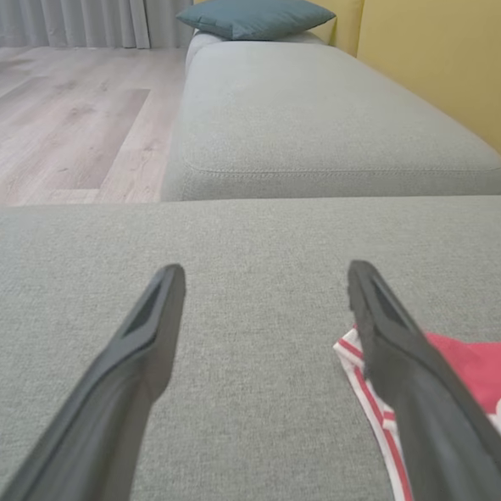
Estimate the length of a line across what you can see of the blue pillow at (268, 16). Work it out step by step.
Real size ≈ 65.8 cm
Edge pixels: (176, 16), (335, 16)
Size in pixels = 335 - 176 = 159 px
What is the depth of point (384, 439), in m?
0.205
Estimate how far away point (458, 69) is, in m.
0.873
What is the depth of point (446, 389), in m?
0.068
